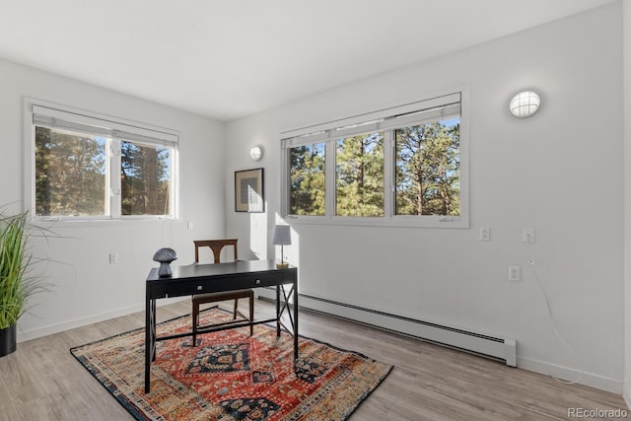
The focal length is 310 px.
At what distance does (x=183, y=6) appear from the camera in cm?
213

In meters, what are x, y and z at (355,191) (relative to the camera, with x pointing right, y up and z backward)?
(0.45, 0.21, -3.48)

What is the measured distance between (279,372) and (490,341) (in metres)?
1.72

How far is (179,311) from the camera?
3.79 metres

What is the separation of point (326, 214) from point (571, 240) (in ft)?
7.40

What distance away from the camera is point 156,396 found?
204 cm

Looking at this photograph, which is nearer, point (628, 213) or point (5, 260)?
point (628, 213)

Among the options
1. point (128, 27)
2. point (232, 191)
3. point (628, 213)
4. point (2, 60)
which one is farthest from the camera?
point (232, 191)

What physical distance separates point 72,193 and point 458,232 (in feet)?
13.0

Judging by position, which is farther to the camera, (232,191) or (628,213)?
(232,191)

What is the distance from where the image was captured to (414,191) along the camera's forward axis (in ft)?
10.0

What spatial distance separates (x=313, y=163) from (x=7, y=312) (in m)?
3.20

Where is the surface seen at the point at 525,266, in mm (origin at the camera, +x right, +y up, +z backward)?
(1665, -445, -2436)

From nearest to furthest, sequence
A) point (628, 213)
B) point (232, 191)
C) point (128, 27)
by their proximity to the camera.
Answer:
point (628, 213) → point (128, 27) → point (232, 191)

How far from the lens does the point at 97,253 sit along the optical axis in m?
3.43

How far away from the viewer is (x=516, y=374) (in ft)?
7.60

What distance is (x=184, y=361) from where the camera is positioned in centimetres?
250

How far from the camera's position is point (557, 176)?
2311mm

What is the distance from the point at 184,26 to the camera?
7.72ft

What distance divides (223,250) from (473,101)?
3.80 meters

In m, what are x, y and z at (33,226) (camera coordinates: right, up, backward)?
(-2.75, -0.15, -3.00)

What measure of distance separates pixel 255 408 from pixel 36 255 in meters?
2.71
